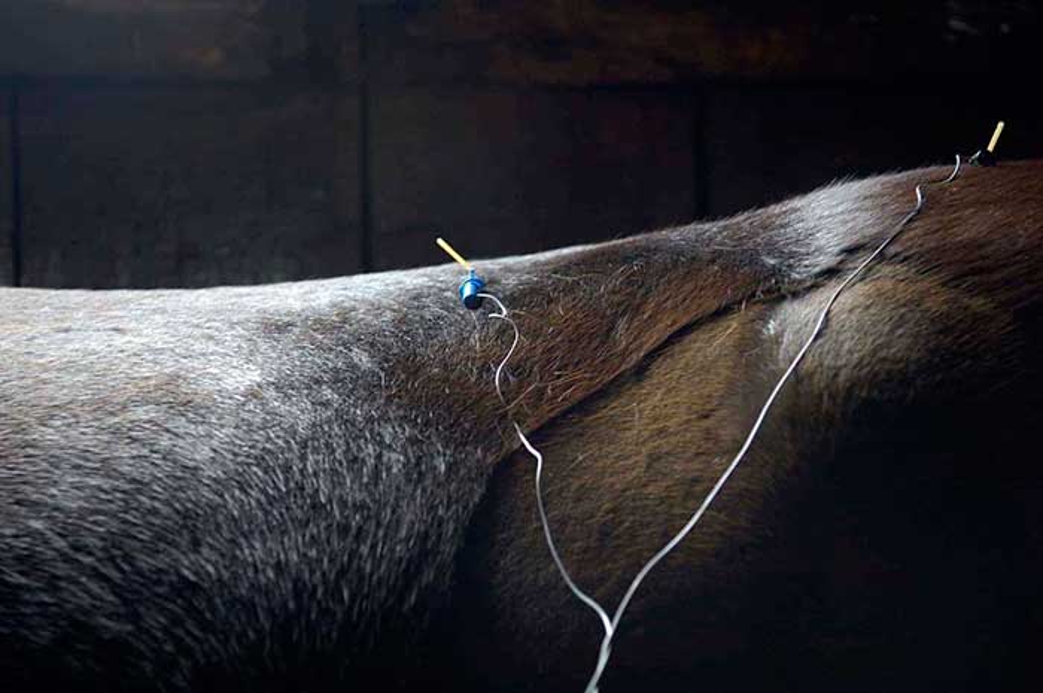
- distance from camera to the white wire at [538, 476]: 43.0 in
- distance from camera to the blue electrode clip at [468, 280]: 47.9 in
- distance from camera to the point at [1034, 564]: 41.4 in
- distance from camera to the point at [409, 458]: 43.7 in
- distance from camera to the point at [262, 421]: 43.3 in
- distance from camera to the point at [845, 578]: 42.0 in
